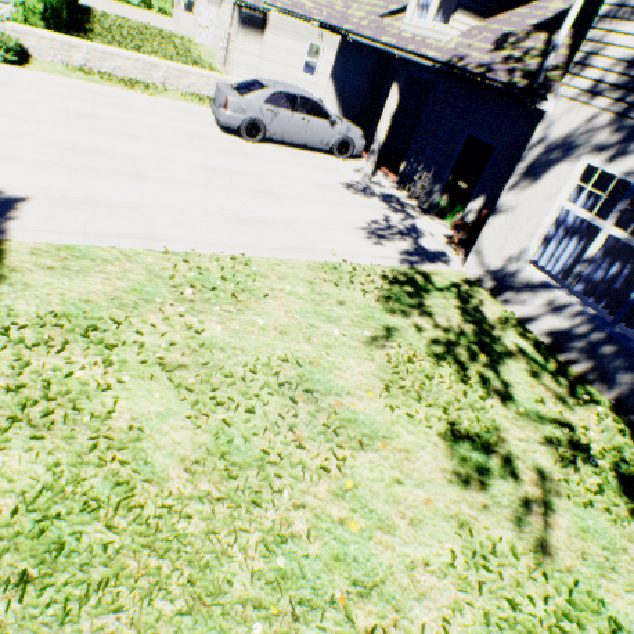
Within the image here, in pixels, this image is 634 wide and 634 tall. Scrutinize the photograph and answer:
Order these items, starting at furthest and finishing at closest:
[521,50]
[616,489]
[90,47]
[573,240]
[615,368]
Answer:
[90,47]
[521,50]
[573,240]
[615,368]
[616,489]

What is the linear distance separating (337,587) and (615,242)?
6.61 metres

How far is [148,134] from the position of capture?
1062cm

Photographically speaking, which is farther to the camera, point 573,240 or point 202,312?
point 573,240

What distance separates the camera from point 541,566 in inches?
164

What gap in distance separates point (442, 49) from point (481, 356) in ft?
24.2

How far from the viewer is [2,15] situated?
12721 millimetres

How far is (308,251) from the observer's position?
793 cm

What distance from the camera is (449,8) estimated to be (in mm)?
10304

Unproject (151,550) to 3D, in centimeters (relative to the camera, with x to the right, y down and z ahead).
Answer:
(-118, 165, 321)

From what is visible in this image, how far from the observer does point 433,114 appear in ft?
39.0

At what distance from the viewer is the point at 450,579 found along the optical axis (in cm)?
379

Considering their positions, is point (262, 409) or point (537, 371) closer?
point (262, 409)

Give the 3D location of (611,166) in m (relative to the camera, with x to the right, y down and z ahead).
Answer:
(4.44, -2.29, 6.70)

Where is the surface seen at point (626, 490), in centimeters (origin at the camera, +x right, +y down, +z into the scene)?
(349, 194, 521)

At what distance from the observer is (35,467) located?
3.48 m

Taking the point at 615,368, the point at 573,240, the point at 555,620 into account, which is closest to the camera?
the point at 555,620

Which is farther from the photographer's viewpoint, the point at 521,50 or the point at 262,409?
the point at 521,50

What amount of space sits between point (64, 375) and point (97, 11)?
3292 cm

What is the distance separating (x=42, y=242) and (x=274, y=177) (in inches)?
238

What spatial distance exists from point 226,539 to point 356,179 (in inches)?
431

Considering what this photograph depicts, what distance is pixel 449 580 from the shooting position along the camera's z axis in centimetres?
378

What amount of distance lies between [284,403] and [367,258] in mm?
4402
